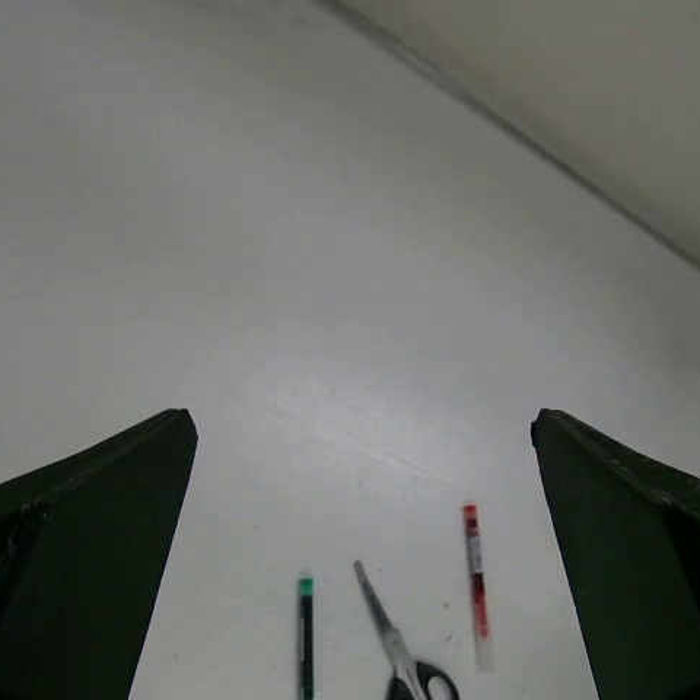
**Distance from the jaw tips to the scissor blade along the approach axis? Roughly is fine.**
5 cm

**Measure the sideways offset of the scissors from the jaws. Roughly is fine.**
3 cm right

**side-to-side offset of the pen @ <305, 584> from fingertips
Roughly is fine.**
6 cm left

